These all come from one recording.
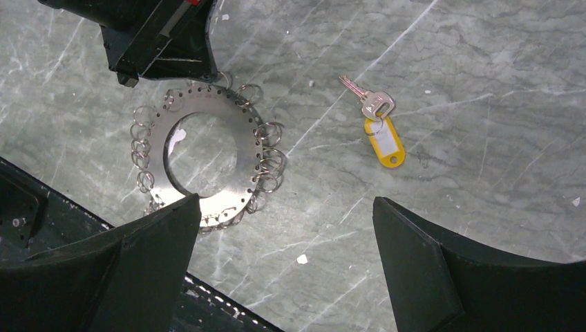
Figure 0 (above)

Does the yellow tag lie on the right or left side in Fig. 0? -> Right
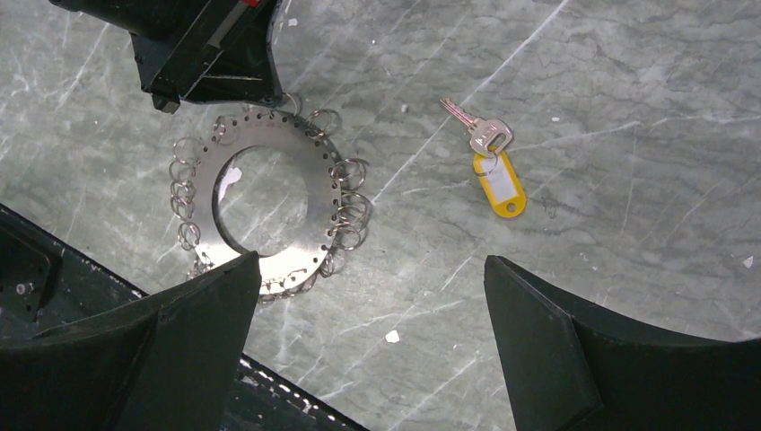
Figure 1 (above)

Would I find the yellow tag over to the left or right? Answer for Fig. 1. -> Right
